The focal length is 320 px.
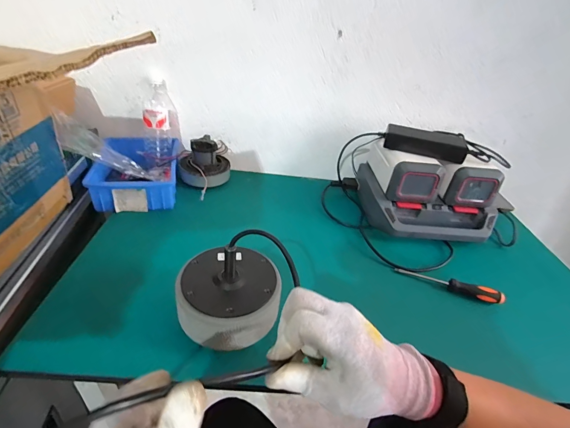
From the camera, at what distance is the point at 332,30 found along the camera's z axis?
2.396ft

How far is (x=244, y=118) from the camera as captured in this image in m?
0.854

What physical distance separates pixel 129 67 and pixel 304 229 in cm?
56.8

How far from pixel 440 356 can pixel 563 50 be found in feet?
3.260

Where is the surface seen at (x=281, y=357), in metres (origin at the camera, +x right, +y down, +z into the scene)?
(-0.003, 0.115, 0.260)

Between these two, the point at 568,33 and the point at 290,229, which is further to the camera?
the point at 568,33

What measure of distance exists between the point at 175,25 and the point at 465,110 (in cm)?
75.6

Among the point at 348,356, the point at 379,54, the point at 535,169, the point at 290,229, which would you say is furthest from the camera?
the point at 535,169

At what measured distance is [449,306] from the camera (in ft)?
1.984

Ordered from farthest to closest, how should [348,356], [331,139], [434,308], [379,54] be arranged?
1. [331,139]
2. [379,54]
3. [434,308]
4. [348,356]

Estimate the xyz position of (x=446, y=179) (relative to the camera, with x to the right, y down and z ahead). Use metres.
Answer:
(0.353, -0.075, 0.703)

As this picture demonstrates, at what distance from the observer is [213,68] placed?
789 millimetres

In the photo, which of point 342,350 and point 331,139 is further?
point 331,139

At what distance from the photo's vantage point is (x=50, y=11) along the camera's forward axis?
70.8 centimetres

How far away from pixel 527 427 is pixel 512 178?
112.8 centimetres

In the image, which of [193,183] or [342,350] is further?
[193,183]

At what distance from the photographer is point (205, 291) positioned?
435 mm

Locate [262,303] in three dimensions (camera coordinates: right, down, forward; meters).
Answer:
(-0.030, 0.120, 0.435)

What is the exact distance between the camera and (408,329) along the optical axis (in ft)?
1.979

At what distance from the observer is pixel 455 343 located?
58.6 cm

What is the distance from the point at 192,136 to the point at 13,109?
0.516 metres

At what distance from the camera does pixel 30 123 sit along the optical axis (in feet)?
1.271

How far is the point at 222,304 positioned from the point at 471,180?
23.32 inches
